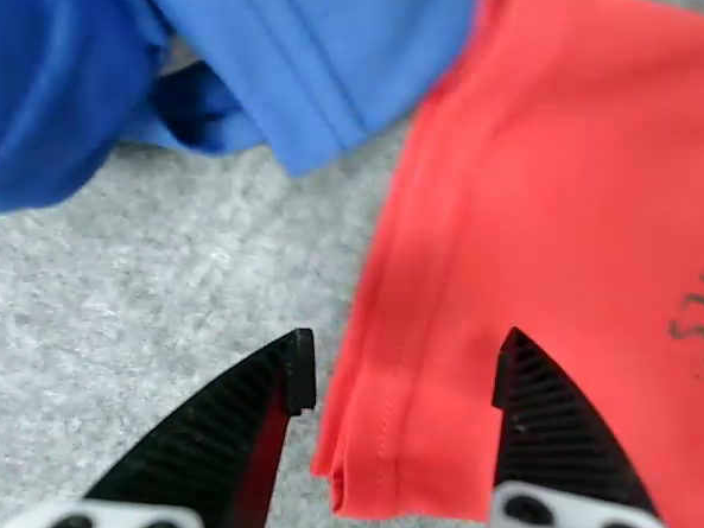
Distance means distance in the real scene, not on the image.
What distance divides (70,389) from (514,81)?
0.147 metres

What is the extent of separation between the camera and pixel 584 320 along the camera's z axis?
155mm

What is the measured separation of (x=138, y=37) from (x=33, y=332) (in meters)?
0.099

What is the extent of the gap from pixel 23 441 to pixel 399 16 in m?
0.165

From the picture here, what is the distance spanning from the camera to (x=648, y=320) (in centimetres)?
15.5

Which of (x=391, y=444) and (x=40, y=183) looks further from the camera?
(x=391, y=444)

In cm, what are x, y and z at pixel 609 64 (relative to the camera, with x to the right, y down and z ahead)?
(5.6, -4.4, 12.0)

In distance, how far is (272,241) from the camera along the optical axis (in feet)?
0.465

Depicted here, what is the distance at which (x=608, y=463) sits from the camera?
0.089 m

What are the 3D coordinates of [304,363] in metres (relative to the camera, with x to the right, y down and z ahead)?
(-0.011, 0.022, 0.120)

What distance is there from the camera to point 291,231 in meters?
0.141

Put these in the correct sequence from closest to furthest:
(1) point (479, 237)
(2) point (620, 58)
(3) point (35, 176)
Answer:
(3) point (35, 176) < (2) point (620, 58) < (1) point (479, 237)

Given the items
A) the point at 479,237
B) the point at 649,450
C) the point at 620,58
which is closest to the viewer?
the point at 620,58

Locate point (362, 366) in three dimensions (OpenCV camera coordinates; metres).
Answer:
(0.003, 0.029, 0.153)

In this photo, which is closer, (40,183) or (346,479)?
(40,183)

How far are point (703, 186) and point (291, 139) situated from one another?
107 millimetres

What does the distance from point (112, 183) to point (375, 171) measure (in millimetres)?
66

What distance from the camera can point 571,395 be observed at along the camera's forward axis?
106mm

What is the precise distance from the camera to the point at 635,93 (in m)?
0.127

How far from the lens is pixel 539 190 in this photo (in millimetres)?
138

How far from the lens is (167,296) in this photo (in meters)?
0.147

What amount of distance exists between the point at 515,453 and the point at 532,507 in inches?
0.66

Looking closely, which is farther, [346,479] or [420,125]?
[346,479]
